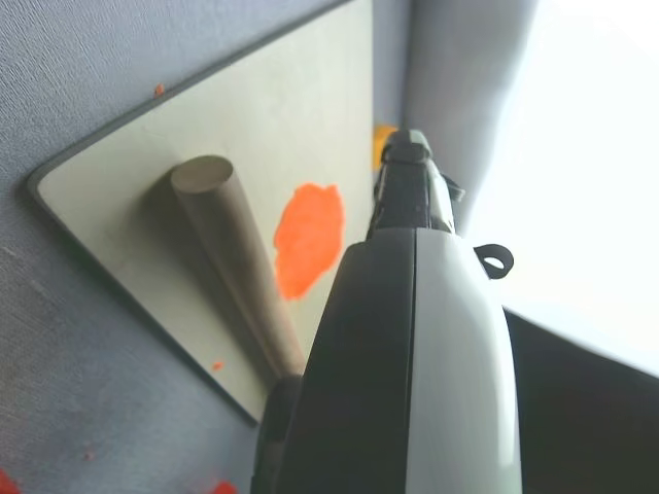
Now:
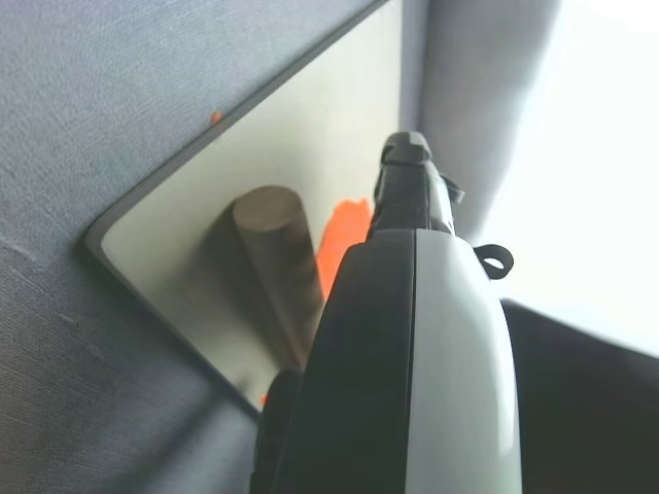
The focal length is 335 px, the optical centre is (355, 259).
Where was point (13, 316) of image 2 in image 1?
out of view
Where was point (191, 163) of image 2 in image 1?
[129, 127]
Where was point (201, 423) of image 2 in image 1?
[149, 377]
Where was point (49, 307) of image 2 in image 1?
out of view
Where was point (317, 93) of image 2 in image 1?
[271, 77]
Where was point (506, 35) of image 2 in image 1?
[482, 35]
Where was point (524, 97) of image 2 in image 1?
[501, 97]
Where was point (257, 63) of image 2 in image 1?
[205, 45]
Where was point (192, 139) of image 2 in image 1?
[134, 107]
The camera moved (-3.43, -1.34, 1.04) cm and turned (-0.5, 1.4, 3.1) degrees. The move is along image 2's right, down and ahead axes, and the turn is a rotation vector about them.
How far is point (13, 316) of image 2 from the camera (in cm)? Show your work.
In image 1: out of view, so can't triangulate
Estimated depth ≈ 7.5 cm
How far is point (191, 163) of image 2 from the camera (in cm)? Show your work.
In image 1: (129, 127)
Lens distortion: too large to triangulate
Estimated depth ≈ 10.3 cm
